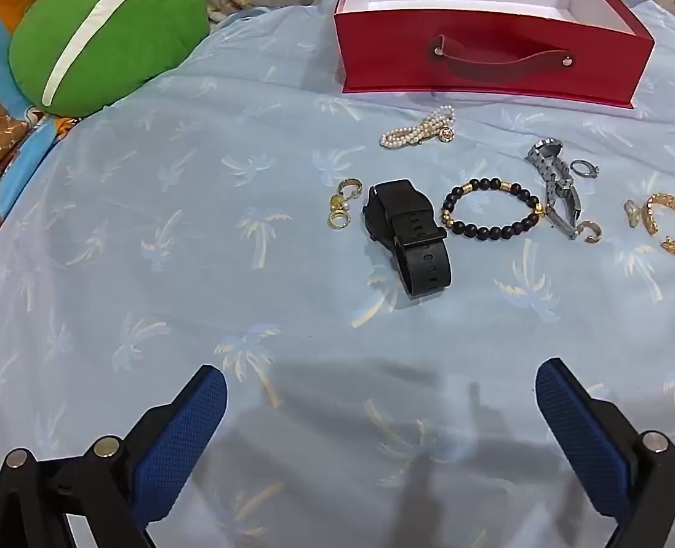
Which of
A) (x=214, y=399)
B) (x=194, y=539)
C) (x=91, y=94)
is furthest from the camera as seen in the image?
(x=91, y=94)

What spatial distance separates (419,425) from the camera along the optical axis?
6.83 inches

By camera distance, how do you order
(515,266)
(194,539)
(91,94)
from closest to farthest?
(194,539) < (515,266) < (91,94)

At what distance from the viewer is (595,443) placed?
0.065 m

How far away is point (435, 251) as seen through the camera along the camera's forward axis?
194 millimetres

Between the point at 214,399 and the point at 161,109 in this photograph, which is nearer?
the point at 214,399

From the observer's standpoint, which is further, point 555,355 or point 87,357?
point 87,357

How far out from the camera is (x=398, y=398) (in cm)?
18.3

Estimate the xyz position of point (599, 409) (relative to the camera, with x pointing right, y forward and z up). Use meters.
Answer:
(0.062, 0.072, -0.034)

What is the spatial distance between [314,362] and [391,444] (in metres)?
0.061

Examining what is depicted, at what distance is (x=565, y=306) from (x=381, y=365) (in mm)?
113

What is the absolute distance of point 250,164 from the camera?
310 mm

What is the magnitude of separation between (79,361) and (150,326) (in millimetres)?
69

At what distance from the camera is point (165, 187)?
1.033ft

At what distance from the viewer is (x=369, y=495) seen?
0.158m

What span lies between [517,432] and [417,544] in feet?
0.241

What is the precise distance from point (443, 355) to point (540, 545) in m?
0.115

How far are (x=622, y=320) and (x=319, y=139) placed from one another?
27.2 cm

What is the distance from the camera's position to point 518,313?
0.196 m

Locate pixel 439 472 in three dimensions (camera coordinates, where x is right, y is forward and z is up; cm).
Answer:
(4.6, 15.8, -9.6)

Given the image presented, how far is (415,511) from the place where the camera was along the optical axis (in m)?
0.150

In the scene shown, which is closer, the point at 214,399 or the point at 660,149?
the point at 214,399

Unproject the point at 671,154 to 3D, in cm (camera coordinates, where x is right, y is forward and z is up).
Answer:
(32.2, 24.6, 11.4)
